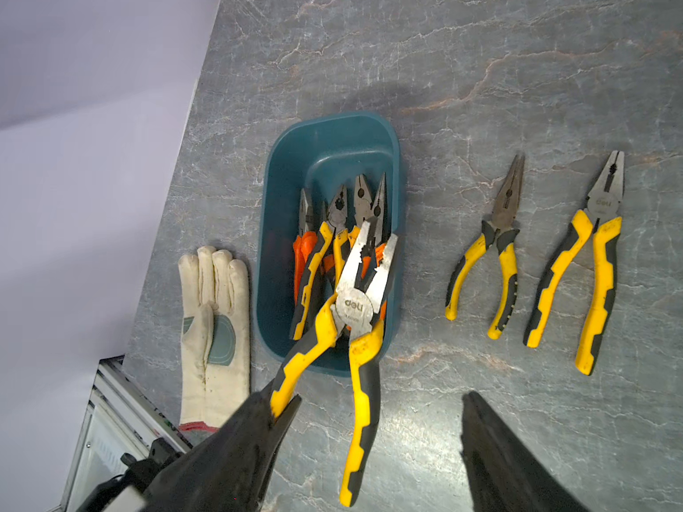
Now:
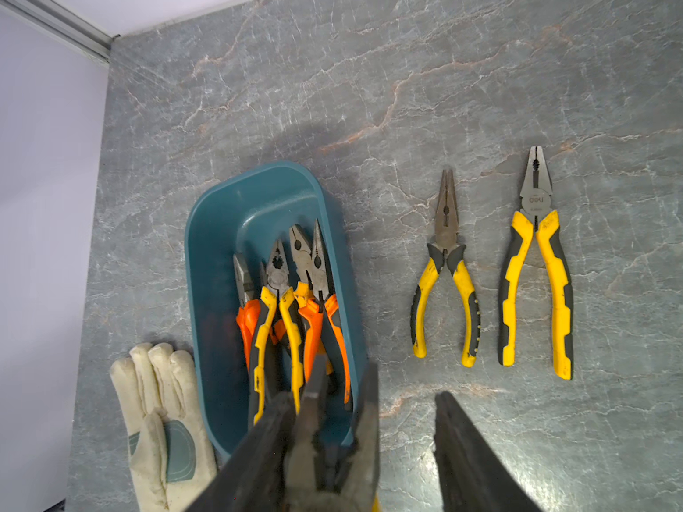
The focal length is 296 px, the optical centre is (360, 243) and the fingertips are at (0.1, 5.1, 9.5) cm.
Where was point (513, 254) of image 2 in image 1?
[564, 248]
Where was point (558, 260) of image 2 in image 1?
[609, 264]
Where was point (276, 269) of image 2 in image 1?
[337, 210]
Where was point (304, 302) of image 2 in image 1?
[356, 244]
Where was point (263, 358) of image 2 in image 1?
[312, 280]
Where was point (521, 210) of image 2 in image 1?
[585, 209]
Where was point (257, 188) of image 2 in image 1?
[334, 133]
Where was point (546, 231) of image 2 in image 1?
[604, 235]
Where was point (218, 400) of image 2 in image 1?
[267, 305]
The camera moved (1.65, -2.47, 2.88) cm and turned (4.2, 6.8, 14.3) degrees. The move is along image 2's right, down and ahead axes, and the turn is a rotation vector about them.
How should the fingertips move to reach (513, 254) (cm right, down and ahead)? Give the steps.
Match in image 1: (564, 248)
Lens distortion: small
With the camera's turn undone = (564, 248) rotated by (-4.2, -6.8, -14.3) degrees = (514, 226)
Shift in y = 226 − 254 = -28 px
Pixels from centre = 226 − 243 = -17 px
Depth = (focal length × move down − pixels from centre × move ahead) ÷ shift = (296 × (-2.47) − (-17) × 2.88) ÷ (-28) = (-731.12 − (-48.96)) ÷ (-28) = -682.16 ÷ (-28) = 24.4 cm
Right of the camera = (x − centre x) × depth ÷ focal length = (513 − 360) × 24.4 ÷ 296 = 12.6 cm
Down from the camera = (y − centre y) × depth ÷ focal length = (254 − 243) × 24.4 ÷ 296 = 0.9 cm
Offset = (right, down, depth) − fingertips = (12.6, 0.9, 24.4) − (0.1, 5.1, 9.5) = (12.5, -4.2, 14.9) cm
Would closing now pinch that exact spot? no
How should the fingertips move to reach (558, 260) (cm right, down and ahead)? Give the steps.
Match in image 1: (609, 264)
Lens distortion: small
With the camera's turn undone = (609, 264) rotated by (-4.2, -6.8, -14.3) degrees = (555, 230)
Shift in y = 230 − 260 = -30 px
Pixels from centre = 230 − 243 = -13 px
Depth = (focal length × move down − pixels from centre × move ahead) ÷ shift = (296 × (-2.47) − (-13) × 2.88) ÷ (-30) = (-731.12 − (-37.44)) ÷ (-30) = -693.68 ÷ (-30) = 23.1 cm
Right of the camera = (x − centre x) × depth ÷ focal length = (558 − 360) × 23.1 ÷ 296 = 15.5 cm
Down from the camera = (y − centre y) × depth ÷ focal length = (260 − 243) × 23.1 ÷ 296 = 1.3 cm
Offset = (right, down, depth) − fingertips = (15.5, 1.3, 23.1) − (0.1, 5.1, 9.5) = (15.4, -3.8, 13.6) cm
Would closing now pinch that exact spot? no
